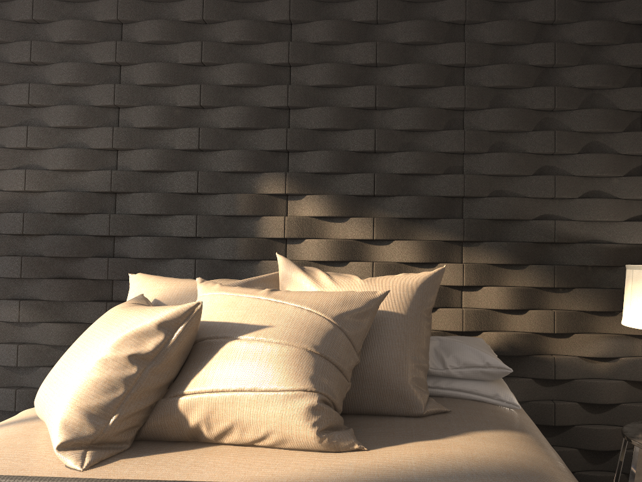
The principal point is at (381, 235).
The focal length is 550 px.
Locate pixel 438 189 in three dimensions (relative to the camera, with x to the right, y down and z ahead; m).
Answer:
(0.26, -0.20, 2.48)

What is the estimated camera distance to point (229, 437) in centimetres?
142

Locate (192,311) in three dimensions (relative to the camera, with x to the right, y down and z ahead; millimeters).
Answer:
(-497, 199, 1447)

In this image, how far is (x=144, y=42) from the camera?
8.40ft

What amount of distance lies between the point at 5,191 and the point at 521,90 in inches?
95.0

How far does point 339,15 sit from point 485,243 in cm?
124

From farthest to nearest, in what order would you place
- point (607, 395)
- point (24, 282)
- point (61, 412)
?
1. point (24, 282)
2. point (607, 395)
3. point (61, 412)

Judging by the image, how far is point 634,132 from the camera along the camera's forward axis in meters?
2.44

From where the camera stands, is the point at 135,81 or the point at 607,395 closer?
the point at 607,395

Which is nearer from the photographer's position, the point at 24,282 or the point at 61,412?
the point at 61,412

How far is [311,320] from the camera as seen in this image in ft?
5.06

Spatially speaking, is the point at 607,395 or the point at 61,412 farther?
the point at 607,395

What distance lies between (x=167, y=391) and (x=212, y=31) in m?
1.75

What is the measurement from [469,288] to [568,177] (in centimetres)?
66

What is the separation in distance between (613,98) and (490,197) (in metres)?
0.71

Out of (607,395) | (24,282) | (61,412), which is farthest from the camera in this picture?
(24,282)

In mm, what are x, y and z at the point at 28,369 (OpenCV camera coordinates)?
(-1617, 612, 2524)

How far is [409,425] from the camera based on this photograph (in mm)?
1619

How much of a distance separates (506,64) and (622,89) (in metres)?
0.53

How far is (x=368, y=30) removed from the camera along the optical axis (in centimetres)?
254

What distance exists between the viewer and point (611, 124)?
8.02 ft

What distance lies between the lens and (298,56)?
8.23 feet

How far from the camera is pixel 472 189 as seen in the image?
245 centimetres
